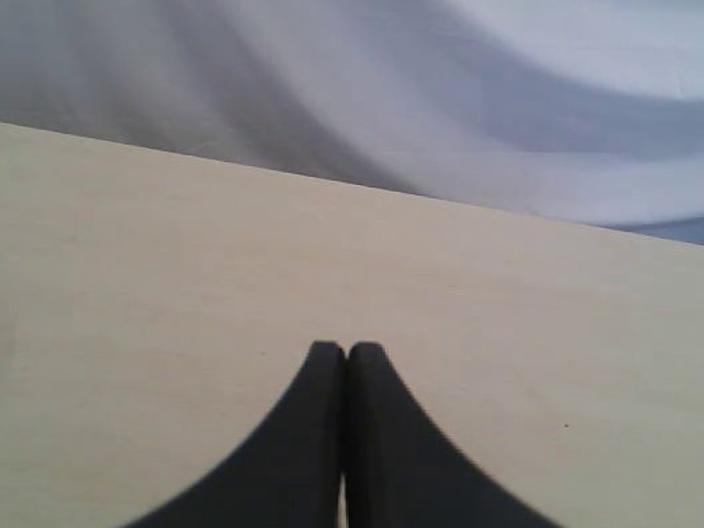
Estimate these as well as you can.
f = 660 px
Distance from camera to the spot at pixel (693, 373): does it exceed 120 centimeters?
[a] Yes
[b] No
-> [b] No
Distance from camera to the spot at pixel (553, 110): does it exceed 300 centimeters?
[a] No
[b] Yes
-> [a] No
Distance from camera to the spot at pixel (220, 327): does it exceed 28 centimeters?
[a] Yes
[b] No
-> [a] Yes
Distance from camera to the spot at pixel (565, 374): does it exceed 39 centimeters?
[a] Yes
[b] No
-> [a] Yes
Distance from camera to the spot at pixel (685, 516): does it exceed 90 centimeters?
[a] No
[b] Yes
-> [a] No
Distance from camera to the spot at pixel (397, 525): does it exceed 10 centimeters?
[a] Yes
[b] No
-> [b] No
